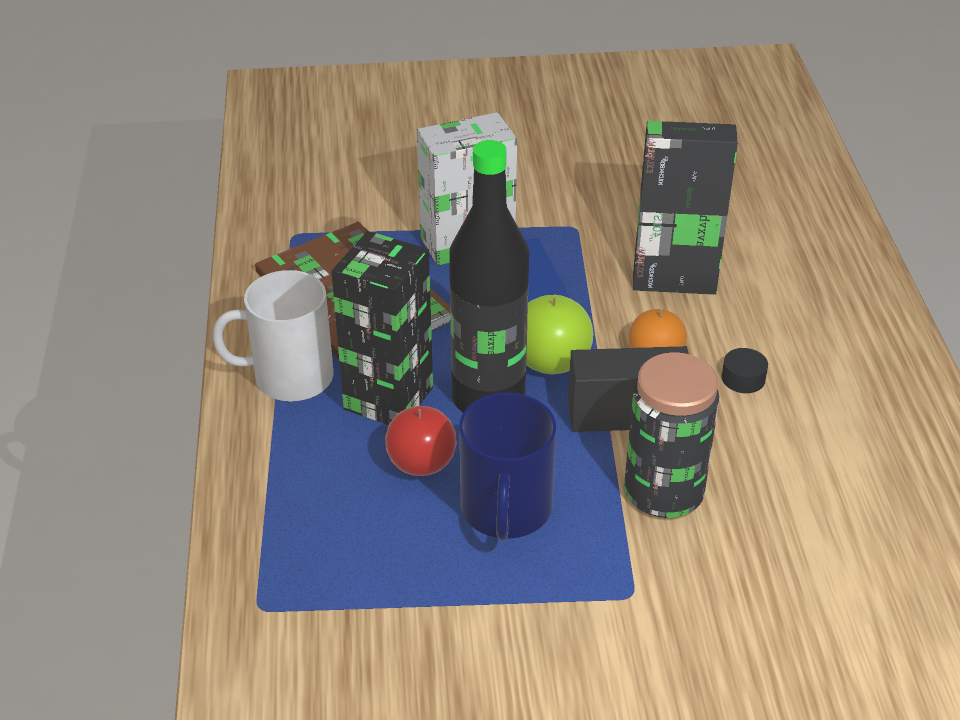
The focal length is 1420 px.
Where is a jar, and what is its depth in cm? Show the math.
Pixel: (671, 434)
Edge pixels: (663, 517), (680, 353)
Apparent span = sqrt((680 - 663)^2 + (517 - 353)^2) = 165 px
Actual span: about 16.0 cm
Distance = focal length * actual span / apparent span = 1420 * 16.0 / 165 = 137.7 cm
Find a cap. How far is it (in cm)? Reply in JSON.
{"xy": [744, 370], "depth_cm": 146.1}
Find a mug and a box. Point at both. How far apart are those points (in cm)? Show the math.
Mug: pixel (284, 345), depth: about 140.9 cm
Box: pixel (383, 326), depth: about 134.4 cm
Gap in the image plane: about 10.4 cm
Depth gap = 140.9 - 134.4 = 6.5 cm
Straight-line distance = sqrt(gap in the image plane^2 + depth gap^2) = sqrt(10.4^2 + 6.5^2) = 12.3 cm
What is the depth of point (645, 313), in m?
1.484
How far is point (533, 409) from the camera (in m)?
1.317
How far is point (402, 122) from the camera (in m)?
1.852
